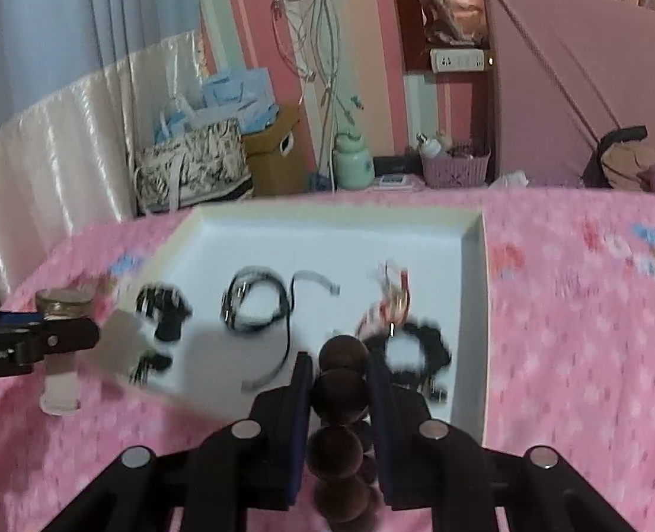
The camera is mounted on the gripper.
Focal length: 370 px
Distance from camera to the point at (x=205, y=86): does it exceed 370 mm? yes
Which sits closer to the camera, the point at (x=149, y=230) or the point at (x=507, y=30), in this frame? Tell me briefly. Should be the point at (x=149, y=230).
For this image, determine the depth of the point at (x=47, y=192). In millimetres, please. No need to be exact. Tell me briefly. About 491 mm from the camera.
